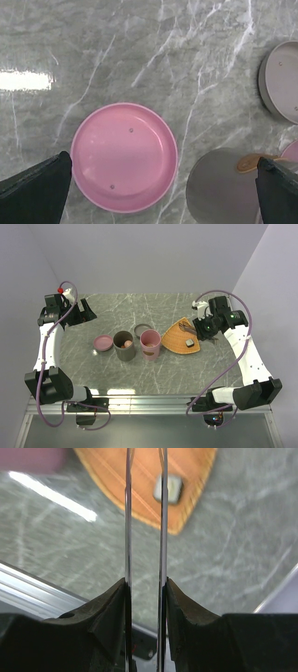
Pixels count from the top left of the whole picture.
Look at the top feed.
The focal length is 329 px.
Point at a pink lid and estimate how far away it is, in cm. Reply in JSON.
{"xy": [124, 157], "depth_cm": 35.5}
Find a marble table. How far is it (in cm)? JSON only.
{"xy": [34, 5], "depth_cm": 32.1}
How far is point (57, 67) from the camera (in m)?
0.333
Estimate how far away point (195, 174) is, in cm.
39.0
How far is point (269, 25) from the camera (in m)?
0.436
